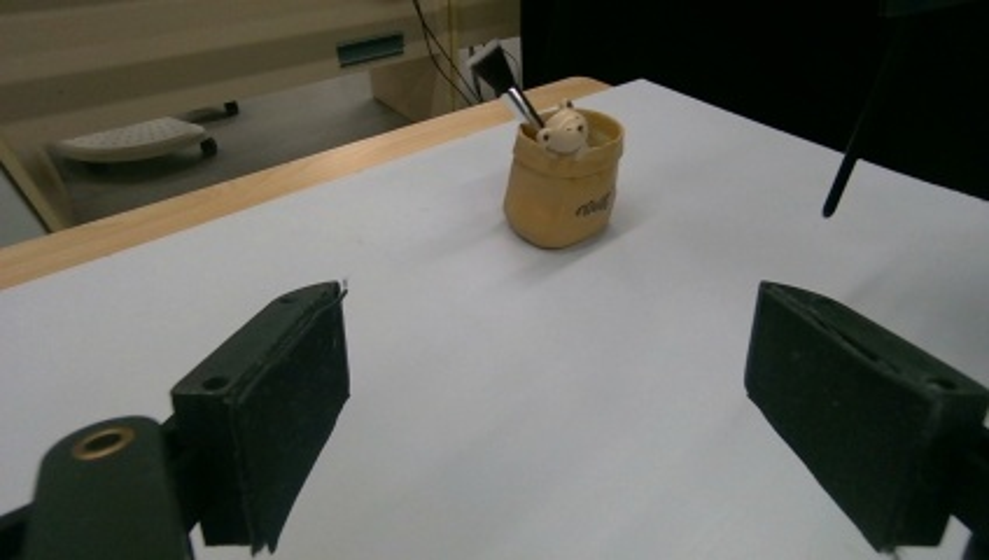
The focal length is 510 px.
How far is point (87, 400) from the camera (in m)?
0.273
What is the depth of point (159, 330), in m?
0.312
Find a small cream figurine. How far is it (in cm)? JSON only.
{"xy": [560, 136], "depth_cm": 31.3}
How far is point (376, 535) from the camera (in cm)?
22.1
